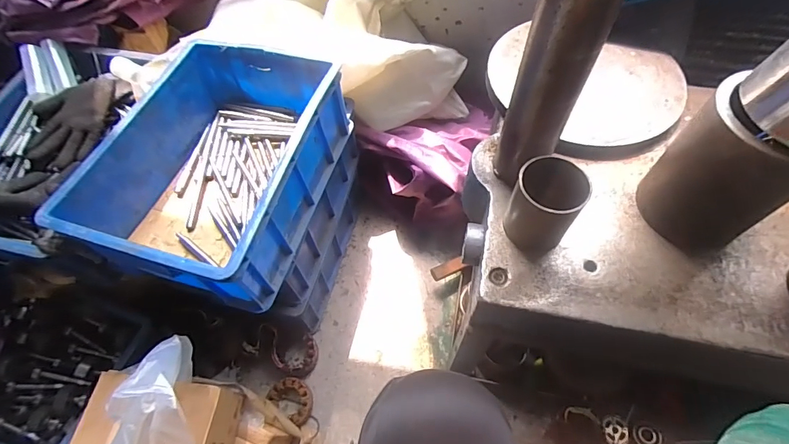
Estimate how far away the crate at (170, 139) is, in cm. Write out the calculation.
Endpoints: (260, 49), (153, 275)
True size ≈ 40.3 cm
Size in pixels = sqrt((260 - 153)^2 + (275 - 49)^2) = 250 px
Focal length ≈ 400 px
Depth = focal length * true size / size in pixels = 400 * 40.3 / 250 = 64.5 cm
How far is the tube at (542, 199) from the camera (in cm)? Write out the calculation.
Endpoints: (573, 162), (515, 246)
True size ≈ 11.1 cm
Size in pixels = sqrt((573 - 515)^2 + (246 - 162)^2) = 102 px
Depth = focal length * true size / size in pixels = 400 * 11.1 / 102 = 43.5 cm
